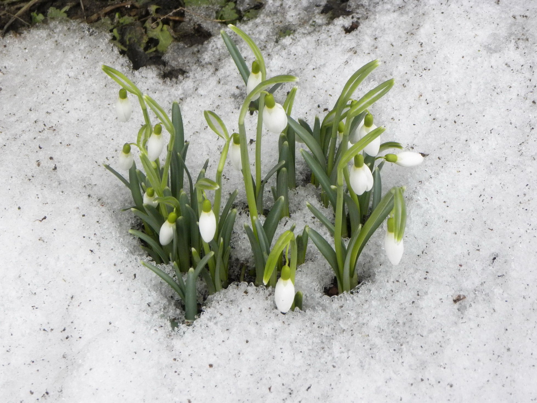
1. The narrow green leaf seen at x=256, y=254 or the white snowdrop bud seen at x=284, y=290, which one's closer?
The nearer one is the white snowdrop bud.
2. How far does the unopened flower bud seen at x=123, y=106 extend at its longest?
Somewhere around 0.017 metres.
3. How wide is the white snowdrop bud seen at x=284, y=290, so I know how far to open the claw?
I'd say 0.010 metres.
